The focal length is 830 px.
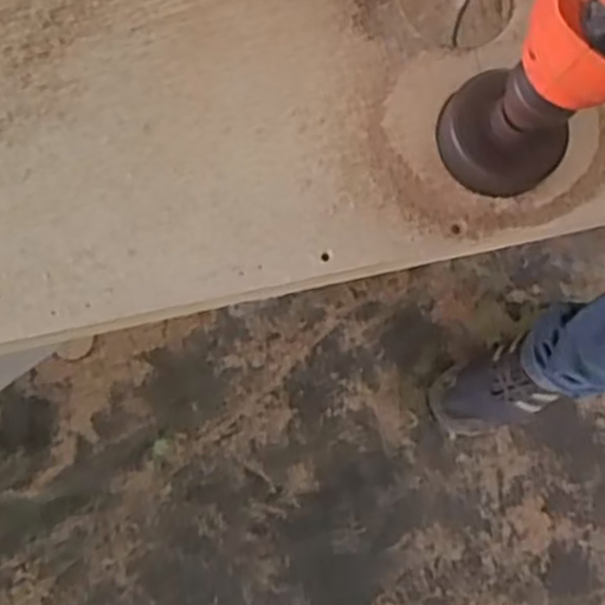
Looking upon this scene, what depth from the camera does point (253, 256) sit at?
408mm

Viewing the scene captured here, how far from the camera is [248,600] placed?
1.13 meters

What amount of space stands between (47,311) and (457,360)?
0.87m

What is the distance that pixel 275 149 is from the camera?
16.36 inches

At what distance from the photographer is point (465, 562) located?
1.16 metres

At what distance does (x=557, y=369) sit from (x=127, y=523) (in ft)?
1.97

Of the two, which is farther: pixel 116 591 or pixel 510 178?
pixel 116 591

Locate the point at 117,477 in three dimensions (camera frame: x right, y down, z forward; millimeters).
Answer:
(-246, 231, 1156)

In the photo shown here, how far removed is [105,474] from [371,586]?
38.4 centimetres

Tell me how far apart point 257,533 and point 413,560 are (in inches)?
8.43

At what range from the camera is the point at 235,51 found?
42.1cm

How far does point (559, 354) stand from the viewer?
1.06 metres

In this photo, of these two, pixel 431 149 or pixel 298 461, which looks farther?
pixel 298 461

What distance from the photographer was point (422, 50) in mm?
426

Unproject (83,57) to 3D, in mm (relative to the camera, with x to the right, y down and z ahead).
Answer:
(-110, -123, 415)

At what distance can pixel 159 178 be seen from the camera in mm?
410

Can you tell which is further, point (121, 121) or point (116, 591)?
point (116, 591)

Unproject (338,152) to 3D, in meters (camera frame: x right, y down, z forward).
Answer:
(0.018, -0.076, 0.417)

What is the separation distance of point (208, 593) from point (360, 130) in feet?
2.82

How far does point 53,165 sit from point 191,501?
0.82 m

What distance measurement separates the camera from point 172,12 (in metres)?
0.42
